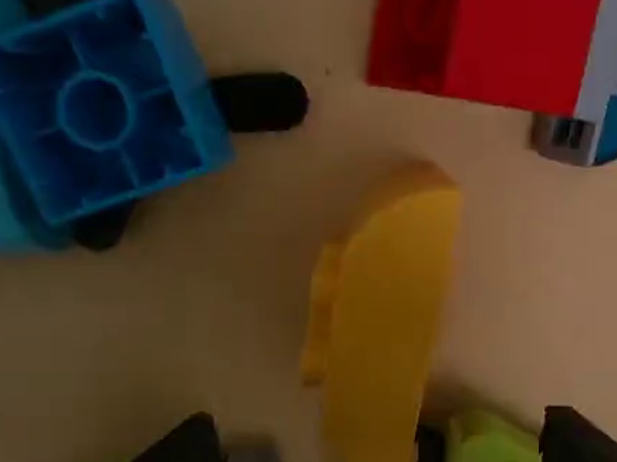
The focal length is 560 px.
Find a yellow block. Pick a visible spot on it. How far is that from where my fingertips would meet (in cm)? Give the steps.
Where the fingertips would meet: pixel (383, 441), depth ≈ 9.5 cm
Yellow block: pixel (390, 320), depth ≈ 10.3 cm
Forward = object depth - fingertip depth = 10.3 - 9.5 = 0.8 cm
Right of the fingertips ≈ 0.1 cm
Down from the fingertips ≈ -1.9 cm
Distance = √(forward² + right² + down²) = √(0.8² + 0.1² + (-1.9)²) = 2.1 cm
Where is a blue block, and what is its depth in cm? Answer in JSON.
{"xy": [98, 107], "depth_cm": 9.9}
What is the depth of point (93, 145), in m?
0.10
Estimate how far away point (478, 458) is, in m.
0.12
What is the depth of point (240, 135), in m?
0.12
